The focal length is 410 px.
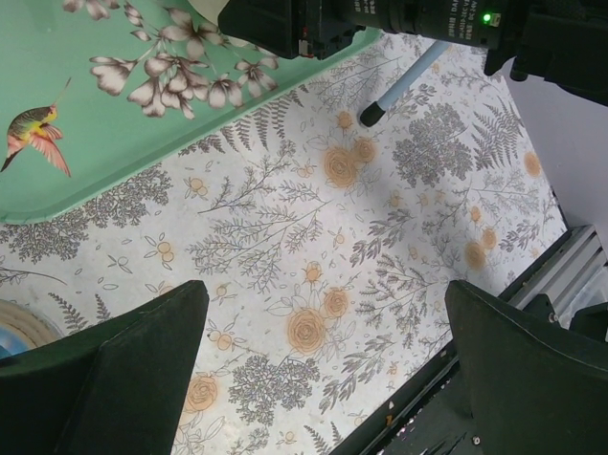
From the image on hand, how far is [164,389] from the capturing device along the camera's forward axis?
0.371ft

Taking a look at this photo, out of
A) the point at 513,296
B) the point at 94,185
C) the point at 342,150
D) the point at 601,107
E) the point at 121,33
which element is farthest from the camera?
the point at 601,107

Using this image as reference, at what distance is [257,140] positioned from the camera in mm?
395

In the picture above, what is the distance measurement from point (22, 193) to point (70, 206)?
1.28 inches

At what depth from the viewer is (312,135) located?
427 mm

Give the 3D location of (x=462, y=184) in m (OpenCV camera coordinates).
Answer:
(0.210, -0.057, 0.527)

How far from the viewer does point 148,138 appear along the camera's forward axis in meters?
0.344

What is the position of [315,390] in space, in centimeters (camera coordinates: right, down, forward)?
(1.1, 15.0, 37.6)

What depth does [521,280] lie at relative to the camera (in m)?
0.553

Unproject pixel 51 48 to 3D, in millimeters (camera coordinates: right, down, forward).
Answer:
(-188, -134, 322)

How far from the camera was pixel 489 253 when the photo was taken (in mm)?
529

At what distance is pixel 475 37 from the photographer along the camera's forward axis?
22.0 cm

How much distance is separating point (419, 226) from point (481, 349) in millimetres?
377

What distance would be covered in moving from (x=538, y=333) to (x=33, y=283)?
1.030 ft

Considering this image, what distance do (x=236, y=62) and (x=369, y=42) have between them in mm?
171

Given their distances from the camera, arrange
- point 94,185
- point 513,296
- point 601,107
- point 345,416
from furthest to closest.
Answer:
1. point 601,107
2. point 513,296
3. point 345,416
4. point 94,185

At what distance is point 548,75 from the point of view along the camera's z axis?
19.8 centimetres

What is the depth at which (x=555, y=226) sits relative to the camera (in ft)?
2.027

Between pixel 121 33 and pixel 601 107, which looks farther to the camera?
pixel 601 107

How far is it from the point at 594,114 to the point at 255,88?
539mm

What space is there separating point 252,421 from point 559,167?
25.17 inches

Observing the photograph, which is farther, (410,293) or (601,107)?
(601,107)

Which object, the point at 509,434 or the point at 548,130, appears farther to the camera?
the point at 548,130
